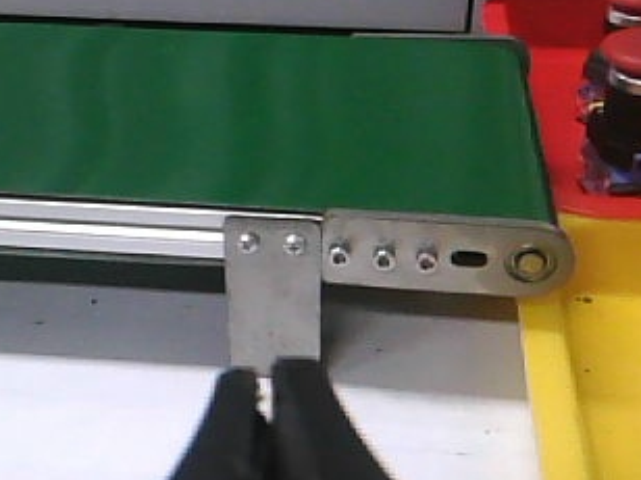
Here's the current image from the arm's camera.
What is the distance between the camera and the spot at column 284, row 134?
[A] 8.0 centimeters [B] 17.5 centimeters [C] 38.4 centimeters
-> [C] 38.4 centimeters
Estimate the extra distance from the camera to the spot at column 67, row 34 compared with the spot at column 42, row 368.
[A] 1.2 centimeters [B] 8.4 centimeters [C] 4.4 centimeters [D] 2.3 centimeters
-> [B] 8.4 centimeters
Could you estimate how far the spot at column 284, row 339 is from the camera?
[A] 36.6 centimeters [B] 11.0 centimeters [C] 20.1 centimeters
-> [A] 36.6 centimeters
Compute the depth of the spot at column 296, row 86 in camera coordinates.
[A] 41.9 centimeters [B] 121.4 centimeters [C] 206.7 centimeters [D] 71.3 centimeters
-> [A] 41.9 centimeters
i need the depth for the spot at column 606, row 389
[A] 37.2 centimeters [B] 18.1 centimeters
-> [A] 37.2 centimeters
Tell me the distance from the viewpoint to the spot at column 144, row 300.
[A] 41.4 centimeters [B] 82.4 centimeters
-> [A] 41.4 centimeters
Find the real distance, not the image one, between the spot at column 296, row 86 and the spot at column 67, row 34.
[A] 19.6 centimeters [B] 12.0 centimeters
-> [B] 12.0 centimeters
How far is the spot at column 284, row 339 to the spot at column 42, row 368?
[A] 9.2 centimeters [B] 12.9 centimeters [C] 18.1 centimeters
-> [A] 9.2 centimeters
